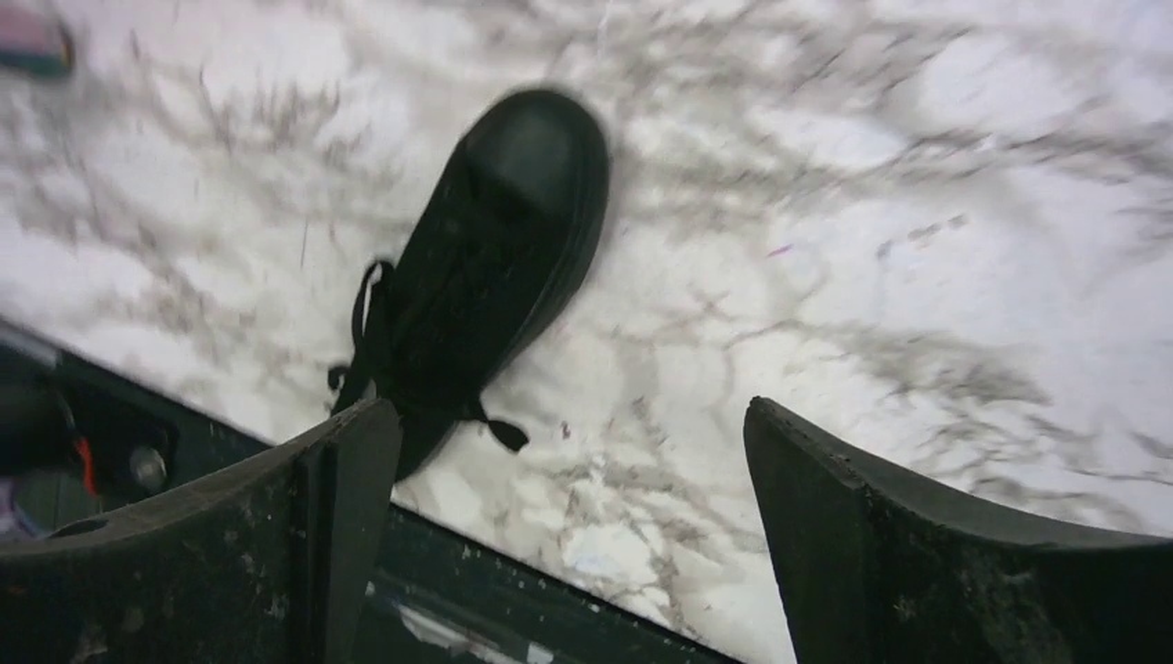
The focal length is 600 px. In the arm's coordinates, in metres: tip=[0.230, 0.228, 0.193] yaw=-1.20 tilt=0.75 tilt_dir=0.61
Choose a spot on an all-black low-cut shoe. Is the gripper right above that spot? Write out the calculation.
All-black low-cut shoe: pixel (454, 307)
Spot straight below the gripper: (657, 321)
Error right in the image ≈ -0.094 m
Error up in the image ≈ 0.012 m
Image right, in the arm's axes = (cos(yaw), sin(yaw)) = (cos(-1.20), sin(-1.20)) = (0.362, -0.932)
Image up, in the arm's axes = (-sin(yaw), cos(yaw)) = (0.932, 0.362)
Move = error right × image right + error up × image up = -0.094 × (0.362, -0.932) + 0.012 × (0.932, 0.362) = (-0.023, 0.092) m
Goal = tip + move = (0.230, 0.228) + (-0.023, 0.092) = (0.207, 0.320) m
Length of the move = √((-0.023)² + 0.092²) = 0.095 m
Lined up (within 0.02 m)? 0.095 ≥ 0.02, so no
